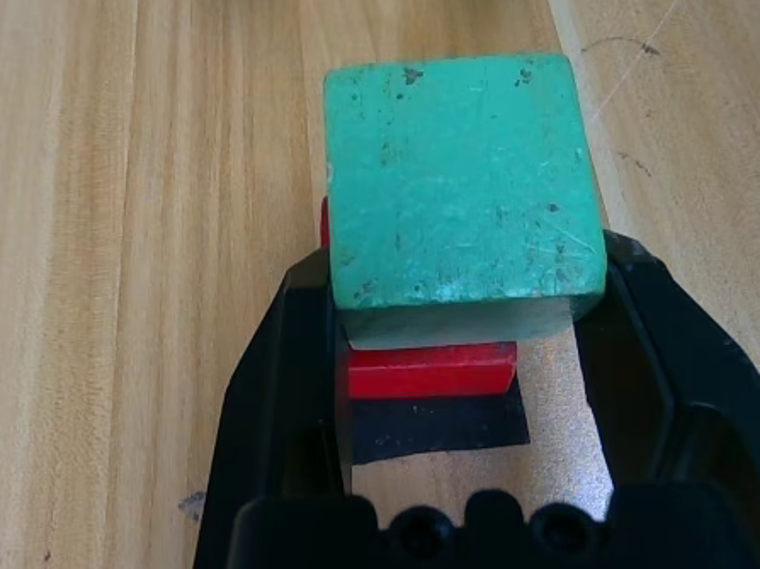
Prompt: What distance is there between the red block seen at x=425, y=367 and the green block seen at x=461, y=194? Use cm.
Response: 5.0 centimetres

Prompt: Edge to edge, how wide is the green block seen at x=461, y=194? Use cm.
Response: 3.9 centimetres

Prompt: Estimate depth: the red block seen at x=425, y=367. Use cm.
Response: 13.5 centimetres

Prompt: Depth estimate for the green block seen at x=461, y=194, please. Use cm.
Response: 9.7 centimetres

